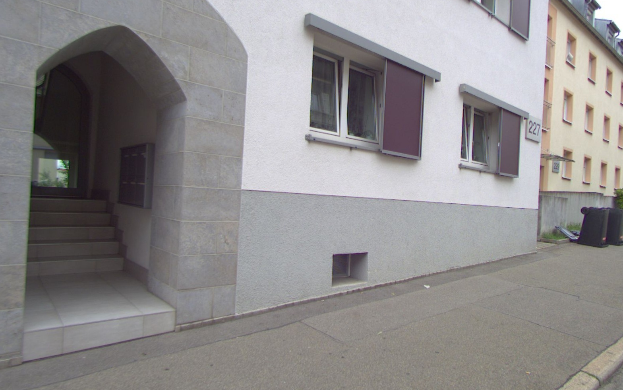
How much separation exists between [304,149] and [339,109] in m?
1.06

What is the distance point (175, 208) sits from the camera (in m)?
3.87

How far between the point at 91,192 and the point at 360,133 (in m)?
4.91

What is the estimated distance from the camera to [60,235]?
5.45 m

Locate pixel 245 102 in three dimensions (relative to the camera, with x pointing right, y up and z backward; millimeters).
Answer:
(-670, 904, -4064)

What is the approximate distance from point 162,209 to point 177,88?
119cm

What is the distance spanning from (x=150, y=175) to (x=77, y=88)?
3.92m

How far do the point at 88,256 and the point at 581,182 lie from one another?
857 inches

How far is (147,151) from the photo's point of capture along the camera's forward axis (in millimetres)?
4464

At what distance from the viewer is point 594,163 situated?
2057 centimetres

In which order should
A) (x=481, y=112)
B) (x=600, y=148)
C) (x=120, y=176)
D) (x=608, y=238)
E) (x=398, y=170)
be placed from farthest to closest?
(x=600, y=148), (x=608, y=238), (x=481, y=112), (x=398, y=170), (x=120, y=176)

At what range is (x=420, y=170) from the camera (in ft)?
20.0

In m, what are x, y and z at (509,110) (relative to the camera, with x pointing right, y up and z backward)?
(3.87, 1.58, -7.61)

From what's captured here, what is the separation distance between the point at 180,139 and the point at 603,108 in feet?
81.6

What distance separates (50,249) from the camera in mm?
5132

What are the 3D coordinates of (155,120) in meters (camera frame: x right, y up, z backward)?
(-1.73, 0.79, -4.43)

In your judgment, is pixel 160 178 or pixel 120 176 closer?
pixel 160 178

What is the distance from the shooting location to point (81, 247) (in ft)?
17.5

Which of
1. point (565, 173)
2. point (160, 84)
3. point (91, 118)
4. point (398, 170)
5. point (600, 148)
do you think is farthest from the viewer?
point (600, 148)

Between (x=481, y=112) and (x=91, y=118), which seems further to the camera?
(x=481, y=112)

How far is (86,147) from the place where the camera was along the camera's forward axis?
7.34 metres

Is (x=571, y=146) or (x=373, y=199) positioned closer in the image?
(x=373, y=199)

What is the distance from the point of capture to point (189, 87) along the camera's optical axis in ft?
12.3
